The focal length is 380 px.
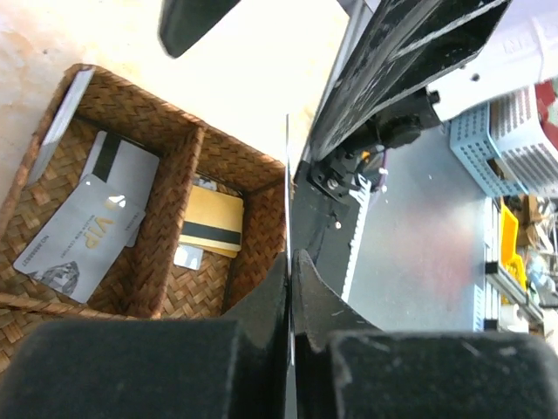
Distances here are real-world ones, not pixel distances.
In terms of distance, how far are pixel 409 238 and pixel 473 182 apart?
34.0 cm

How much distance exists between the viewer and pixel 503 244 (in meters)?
0.893

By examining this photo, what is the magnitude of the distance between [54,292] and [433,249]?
564 millimetres

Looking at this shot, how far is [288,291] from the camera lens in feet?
0.346

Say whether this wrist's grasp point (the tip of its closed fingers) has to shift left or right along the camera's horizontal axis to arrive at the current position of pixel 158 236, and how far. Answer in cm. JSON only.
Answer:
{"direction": "left", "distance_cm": 9.5}

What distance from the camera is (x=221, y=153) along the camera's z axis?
0.328 metres

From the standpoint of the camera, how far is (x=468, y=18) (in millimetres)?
126

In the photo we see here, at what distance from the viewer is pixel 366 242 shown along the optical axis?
1.705 feet

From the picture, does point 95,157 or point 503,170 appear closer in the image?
point 95,157

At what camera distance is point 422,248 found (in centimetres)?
61.6

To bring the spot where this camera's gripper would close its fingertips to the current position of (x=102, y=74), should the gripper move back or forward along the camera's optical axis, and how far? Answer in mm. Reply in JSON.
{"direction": "forward", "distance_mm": 102}

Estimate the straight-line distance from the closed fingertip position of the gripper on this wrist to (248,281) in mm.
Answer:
204

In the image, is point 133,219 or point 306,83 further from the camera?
point 306,83

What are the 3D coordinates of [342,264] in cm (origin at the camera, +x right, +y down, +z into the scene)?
(8.0, 6.9, 47.5)

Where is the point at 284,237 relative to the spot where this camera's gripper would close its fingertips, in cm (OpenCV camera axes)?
(-0.1, 0.5, 17.0)

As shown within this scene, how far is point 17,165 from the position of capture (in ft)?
0.900

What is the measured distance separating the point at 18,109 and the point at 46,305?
0.164 m

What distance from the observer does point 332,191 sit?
1.603ft

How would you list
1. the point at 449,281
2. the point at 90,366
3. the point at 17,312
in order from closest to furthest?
1. the point at 90,366
2. the point at 17,312
3. the point at 449,281

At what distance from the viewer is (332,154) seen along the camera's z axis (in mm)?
497

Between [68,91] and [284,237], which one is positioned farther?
[284,237]

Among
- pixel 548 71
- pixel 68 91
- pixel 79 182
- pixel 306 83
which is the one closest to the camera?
pixel 68 91

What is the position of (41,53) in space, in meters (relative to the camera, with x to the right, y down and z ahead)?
(-0.188, -0.123, 0.302)

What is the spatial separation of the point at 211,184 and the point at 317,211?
0.497 feet

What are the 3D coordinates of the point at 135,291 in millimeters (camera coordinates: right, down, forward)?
(-106, 61, 281)

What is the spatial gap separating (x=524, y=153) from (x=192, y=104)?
0.638m

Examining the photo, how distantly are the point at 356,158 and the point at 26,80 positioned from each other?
38.9 centimetres
